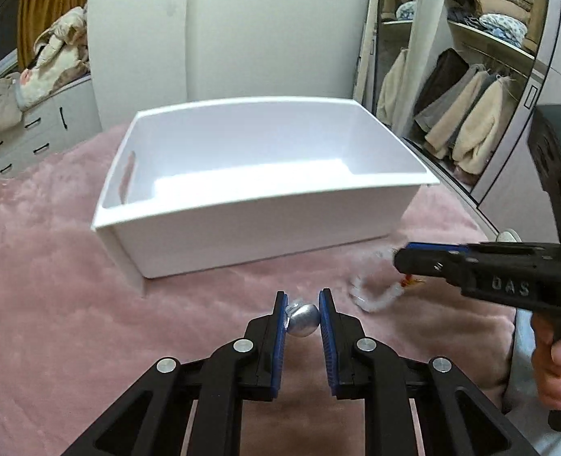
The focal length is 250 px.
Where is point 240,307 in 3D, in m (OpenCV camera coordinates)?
(-0.037, 0.071, 0.213)

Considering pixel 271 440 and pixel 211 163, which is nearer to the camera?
pixel 271 440

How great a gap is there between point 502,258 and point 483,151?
1494 millimetres

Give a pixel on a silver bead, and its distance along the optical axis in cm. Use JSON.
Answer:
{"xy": [303, 320], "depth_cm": 12.2}

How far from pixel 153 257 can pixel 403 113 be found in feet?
5.795

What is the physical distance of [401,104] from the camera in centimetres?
142.2

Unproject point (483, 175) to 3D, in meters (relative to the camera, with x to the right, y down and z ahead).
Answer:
(1.154, -0.320, 1.059)

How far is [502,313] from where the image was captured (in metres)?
0.198

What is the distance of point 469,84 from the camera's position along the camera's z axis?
985mm

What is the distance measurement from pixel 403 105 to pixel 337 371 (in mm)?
1796

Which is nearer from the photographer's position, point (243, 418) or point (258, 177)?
point (243, 418)

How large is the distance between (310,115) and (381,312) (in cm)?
25.0

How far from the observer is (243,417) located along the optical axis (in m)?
0.149

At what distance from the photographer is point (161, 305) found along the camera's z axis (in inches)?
8.13

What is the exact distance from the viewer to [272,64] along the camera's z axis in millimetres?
987

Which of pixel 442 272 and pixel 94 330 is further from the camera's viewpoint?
pixel 94 330

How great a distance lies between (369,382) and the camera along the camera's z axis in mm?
63

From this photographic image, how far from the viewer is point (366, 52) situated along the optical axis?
37.72 inches
